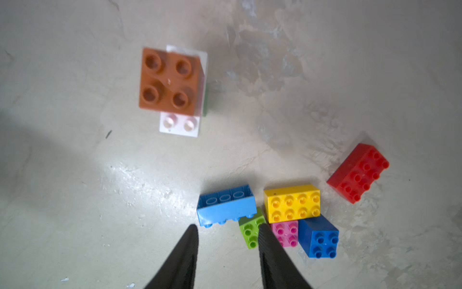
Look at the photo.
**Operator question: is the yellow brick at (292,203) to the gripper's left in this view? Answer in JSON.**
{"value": false}

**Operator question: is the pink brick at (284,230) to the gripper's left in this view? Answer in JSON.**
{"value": false}

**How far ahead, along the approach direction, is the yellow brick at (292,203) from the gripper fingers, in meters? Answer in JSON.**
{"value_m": 0.080}

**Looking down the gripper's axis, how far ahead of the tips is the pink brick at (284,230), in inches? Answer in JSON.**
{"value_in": 2.8}

